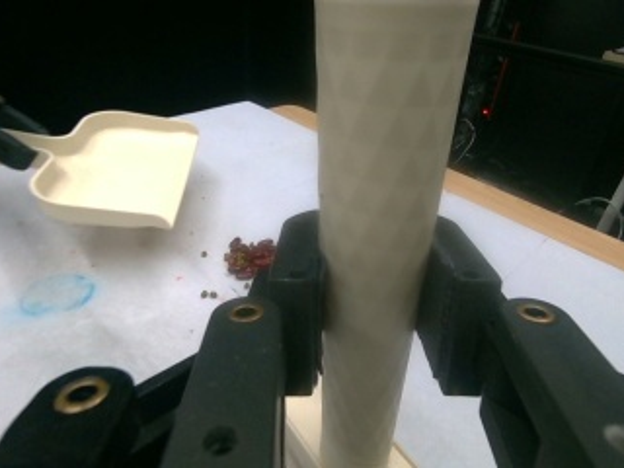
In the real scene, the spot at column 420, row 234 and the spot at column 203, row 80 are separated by 138 centimeters, point to point.
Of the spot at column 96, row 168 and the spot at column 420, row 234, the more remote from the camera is the spot at column 96, row 168.
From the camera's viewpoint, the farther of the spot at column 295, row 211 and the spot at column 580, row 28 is the spot at column 580, row 28.
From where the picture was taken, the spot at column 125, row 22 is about 109 centimeters away.
